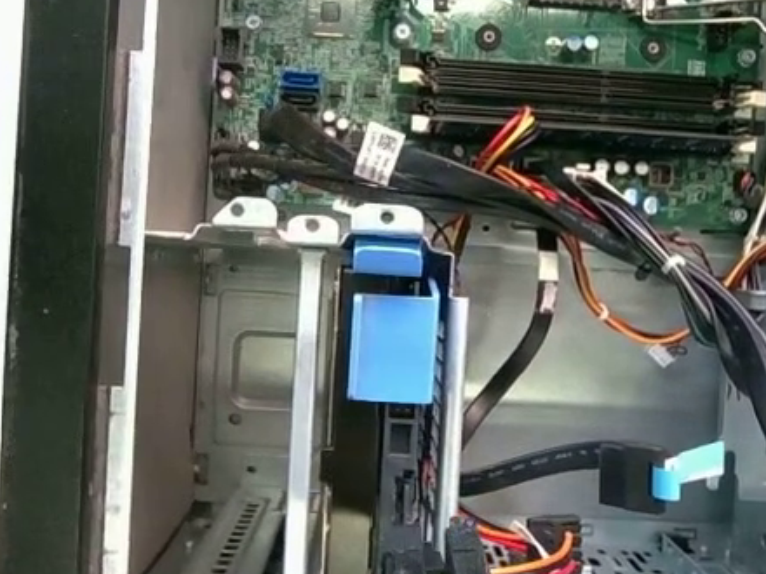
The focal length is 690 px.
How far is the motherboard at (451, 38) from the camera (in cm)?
31.0
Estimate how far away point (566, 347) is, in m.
0.328
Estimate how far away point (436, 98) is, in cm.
29.9
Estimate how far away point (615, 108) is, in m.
0.305
